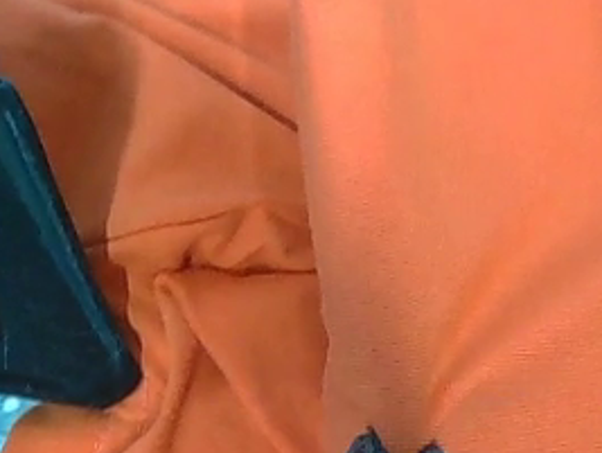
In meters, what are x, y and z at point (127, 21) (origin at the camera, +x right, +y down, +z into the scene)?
(-0.039, -0.046, 0.220)

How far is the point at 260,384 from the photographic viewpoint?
0.672 ft

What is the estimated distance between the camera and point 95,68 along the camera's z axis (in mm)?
216

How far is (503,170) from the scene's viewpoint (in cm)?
20.7

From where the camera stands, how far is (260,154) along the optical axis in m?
0.214

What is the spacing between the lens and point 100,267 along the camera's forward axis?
8.42 inches

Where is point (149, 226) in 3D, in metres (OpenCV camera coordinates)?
(-0.033, 0.001, 0.209)

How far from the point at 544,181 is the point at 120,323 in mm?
106

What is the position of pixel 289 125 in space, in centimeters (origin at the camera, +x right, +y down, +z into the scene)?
(-0.2, -2.3, 21.8)

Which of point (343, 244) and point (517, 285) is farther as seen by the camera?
point (517, 285)

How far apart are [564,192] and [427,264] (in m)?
0.047

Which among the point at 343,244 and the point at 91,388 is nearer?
the point at 343,244

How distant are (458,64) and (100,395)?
0.369 ft

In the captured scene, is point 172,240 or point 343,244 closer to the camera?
point 343,244

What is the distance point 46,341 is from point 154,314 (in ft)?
0.089

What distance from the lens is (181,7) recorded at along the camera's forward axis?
0.225 m

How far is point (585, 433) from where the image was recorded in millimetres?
197

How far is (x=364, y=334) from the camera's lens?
171 mm

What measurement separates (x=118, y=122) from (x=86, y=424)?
7.1cm

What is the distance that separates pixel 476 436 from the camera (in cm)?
19.4

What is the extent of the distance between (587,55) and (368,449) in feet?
0.423
